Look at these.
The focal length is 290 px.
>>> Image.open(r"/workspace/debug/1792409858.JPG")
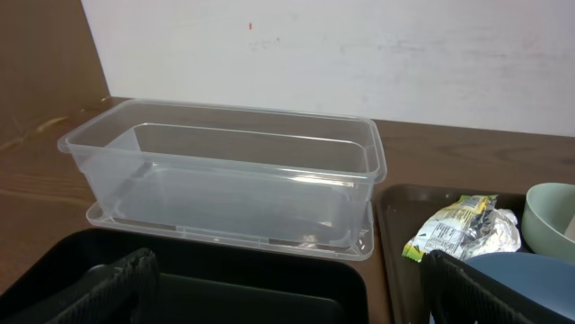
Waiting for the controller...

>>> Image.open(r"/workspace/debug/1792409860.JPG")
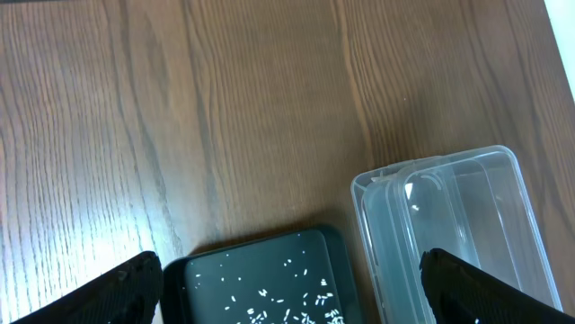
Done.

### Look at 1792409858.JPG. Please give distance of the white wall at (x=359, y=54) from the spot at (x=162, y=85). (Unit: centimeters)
Approx. 43.7 centimeters

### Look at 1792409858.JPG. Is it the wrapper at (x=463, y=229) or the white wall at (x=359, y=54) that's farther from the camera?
The white wall

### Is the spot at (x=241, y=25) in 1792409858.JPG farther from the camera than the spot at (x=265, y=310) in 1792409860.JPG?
Yes

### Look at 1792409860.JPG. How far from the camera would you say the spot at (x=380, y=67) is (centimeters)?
Approx. 38.9 centimeters

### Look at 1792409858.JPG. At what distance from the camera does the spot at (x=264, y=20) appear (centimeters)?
Approx. 55.1 centimeters

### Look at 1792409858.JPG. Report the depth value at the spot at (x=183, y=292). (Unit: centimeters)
Approx. 26.7 centimeters

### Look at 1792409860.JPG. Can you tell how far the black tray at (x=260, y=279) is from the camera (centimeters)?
Approx. 32.0 centimeters

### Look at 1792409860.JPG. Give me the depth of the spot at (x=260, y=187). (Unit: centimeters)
Approx. 33.8 centimeters

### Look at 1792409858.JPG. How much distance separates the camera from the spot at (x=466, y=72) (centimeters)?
Approx. 53.8 centimeters

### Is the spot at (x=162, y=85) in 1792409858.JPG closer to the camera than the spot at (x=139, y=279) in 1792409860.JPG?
No

